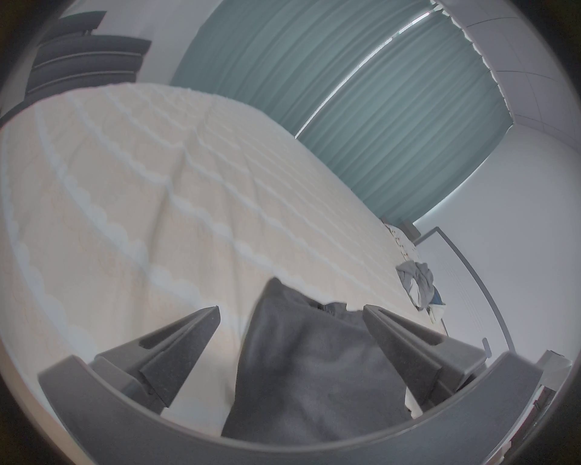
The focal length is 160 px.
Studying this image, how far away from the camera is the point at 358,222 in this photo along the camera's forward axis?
643 millimetres

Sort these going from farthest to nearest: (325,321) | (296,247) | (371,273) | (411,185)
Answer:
(411,185) → (371,273) → (296,247) → (325,321)

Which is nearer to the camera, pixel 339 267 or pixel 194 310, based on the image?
pixel 194 310

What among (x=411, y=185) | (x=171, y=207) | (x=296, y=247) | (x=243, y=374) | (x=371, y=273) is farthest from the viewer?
(x=411, y=185)

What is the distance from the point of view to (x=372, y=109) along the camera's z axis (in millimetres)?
1100

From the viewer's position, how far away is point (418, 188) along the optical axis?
4.705ft

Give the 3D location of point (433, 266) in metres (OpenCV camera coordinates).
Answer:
(1.343, 0.315, 1.131)

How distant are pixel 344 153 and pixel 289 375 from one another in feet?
5.459

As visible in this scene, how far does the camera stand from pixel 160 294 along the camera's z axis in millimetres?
87

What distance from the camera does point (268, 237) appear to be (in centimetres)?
20.5

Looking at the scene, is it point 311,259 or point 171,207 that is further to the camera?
point 311,259

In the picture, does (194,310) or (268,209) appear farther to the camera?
(268,209)

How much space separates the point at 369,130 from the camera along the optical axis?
1222 millimetres

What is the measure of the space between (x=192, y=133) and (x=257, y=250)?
9.76 inches

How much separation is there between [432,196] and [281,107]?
192.3 cm

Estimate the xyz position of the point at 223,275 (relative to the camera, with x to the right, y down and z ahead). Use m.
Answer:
(-0.060, 0.038, 0.132)

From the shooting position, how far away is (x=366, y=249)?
48.5 cm

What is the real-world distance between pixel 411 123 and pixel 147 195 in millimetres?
1906

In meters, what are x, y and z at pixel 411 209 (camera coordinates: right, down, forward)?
(1.466, -0.285, 1.596)

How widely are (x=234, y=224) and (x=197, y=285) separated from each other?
8.5 centimetres

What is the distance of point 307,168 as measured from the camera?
0.631 meters

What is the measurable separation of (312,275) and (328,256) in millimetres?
77

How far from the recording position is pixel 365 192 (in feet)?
5.204
